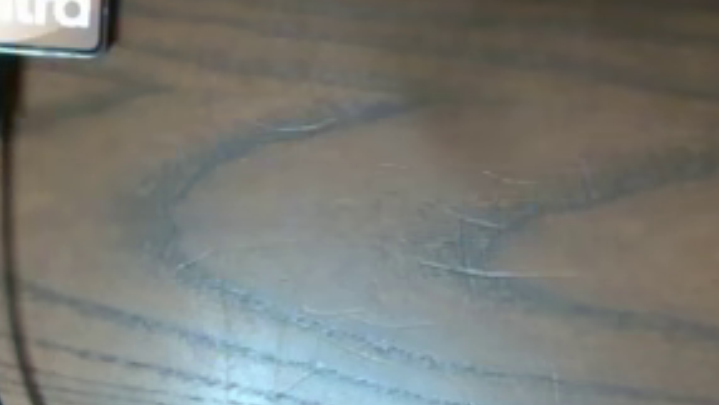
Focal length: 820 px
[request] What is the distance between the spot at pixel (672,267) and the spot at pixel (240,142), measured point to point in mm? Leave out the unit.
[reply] 130
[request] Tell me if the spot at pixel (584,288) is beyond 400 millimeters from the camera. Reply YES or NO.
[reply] NO
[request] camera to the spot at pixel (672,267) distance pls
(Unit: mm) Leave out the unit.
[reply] 235
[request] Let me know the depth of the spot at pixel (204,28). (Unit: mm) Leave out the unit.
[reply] 247
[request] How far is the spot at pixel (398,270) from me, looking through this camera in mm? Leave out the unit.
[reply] 245
